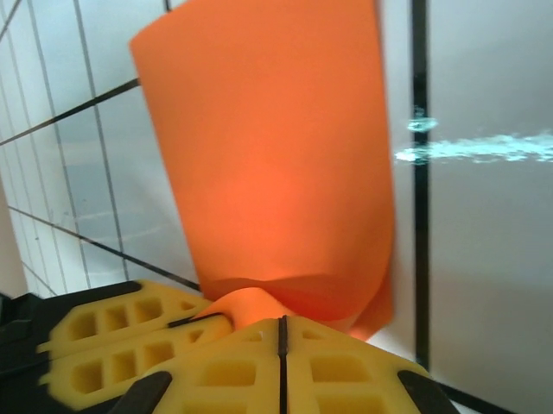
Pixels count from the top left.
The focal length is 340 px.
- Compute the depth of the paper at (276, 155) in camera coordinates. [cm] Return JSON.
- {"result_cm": 10.9}
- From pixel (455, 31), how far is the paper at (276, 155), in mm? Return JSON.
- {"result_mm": 58}
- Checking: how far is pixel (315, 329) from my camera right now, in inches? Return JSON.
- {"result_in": 3.2}
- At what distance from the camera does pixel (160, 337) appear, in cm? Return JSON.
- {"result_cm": 12.8}
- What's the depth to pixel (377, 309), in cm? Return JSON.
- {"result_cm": 9.4}
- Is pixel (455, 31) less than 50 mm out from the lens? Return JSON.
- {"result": false}
